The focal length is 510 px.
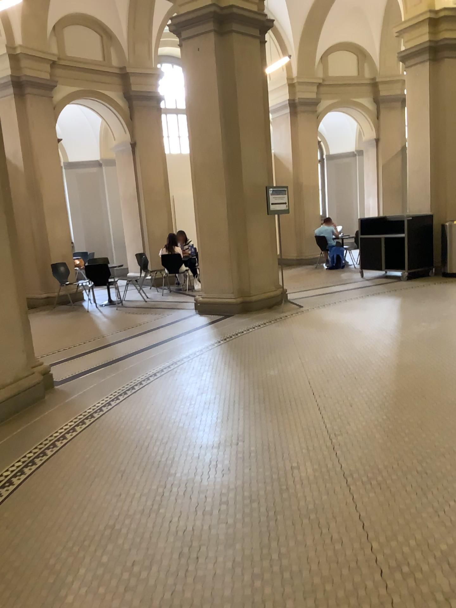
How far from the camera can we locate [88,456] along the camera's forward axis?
3242mm

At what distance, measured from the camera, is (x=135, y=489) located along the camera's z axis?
280cm

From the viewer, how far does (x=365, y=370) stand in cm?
449

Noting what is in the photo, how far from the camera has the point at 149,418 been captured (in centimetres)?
378

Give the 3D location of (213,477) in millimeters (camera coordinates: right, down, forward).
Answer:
(-86, 988, 2865)

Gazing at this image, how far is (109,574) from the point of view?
213cm

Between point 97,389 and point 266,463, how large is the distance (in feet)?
6.80

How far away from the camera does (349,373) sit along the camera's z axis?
4461mm

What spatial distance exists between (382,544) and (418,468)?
2.35 ft

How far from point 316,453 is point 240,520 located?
2.53 ft

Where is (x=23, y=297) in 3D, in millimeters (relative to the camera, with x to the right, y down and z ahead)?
(-1832, -48, 4535)

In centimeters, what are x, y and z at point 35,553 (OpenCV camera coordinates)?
(-88, 114, 231)

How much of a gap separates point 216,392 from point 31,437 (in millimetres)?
1462

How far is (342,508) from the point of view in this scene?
247cm

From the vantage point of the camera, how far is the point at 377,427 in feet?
10.9

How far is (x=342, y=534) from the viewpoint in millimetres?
2279

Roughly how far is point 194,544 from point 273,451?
3.08ft
